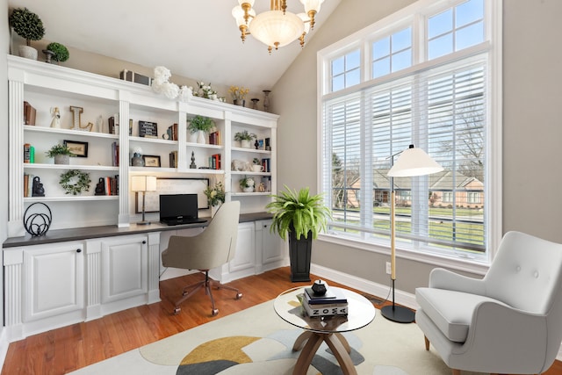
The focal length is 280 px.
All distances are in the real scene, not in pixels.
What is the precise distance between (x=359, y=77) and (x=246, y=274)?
9.58 ft

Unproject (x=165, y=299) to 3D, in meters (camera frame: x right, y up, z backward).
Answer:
(-1.26, -1.22, -3.08)

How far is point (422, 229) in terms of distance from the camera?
287 cm

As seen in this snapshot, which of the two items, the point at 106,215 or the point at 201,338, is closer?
the point at 201,338

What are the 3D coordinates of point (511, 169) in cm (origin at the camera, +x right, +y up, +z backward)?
(185, 15, -226)

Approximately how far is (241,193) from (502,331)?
320 cm

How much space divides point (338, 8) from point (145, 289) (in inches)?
158

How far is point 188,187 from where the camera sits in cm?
388

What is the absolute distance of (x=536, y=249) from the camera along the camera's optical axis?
5.87ft

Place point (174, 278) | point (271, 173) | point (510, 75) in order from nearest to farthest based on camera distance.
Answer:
point (510, 75) < point (174, 278) < point (271, 173)

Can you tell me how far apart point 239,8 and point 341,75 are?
1917 mm

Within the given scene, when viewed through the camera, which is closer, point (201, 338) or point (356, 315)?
point (356, 315)

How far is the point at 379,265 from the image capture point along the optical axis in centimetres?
316

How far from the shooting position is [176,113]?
3551 mm

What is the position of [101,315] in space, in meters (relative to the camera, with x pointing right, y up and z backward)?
(-1.69, -1.21, -2.65)

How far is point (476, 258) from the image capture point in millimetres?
2506

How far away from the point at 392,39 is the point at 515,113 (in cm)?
152

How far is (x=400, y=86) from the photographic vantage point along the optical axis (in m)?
3.01

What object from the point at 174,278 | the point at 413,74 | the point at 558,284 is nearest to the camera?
the point at 558,284

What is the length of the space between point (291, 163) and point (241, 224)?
1.21m

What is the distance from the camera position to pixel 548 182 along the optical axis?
2.08 meters

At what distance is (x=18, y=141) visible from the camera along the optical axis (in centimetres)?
252

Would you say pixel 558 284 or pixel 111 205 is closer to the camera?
pixel 558 284
